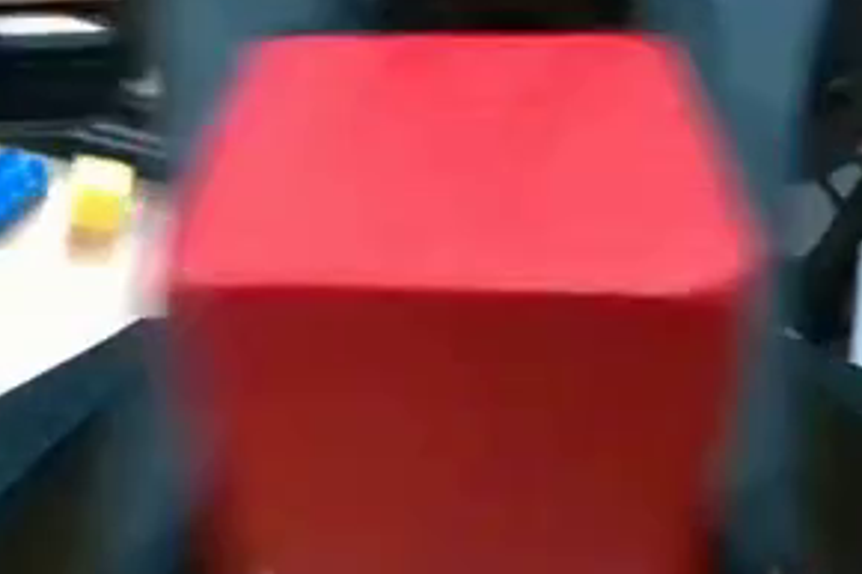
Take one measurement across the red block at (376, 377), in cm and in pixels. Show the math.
Actual size: about 3.9 cm
Edges: (182, 377), (732, 377)
Size in the image = 732 - 182 = 550 px
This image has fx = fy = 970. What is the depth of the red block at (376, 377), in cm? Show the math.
Distance from the camera = focal length * actual size / size in the image = 970 * 3.9 / 550 = 6.9 cm
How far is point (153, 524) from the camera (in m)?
0.081
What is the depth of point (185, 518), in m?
0.080
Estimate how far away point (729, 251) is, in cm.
6.6
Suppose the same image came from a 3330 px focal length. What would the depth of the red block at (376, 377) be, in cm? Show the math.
Distance from the camera = focal length * actual size / size in the image = 3330 * 3.9 / 550 = 23.6 cm
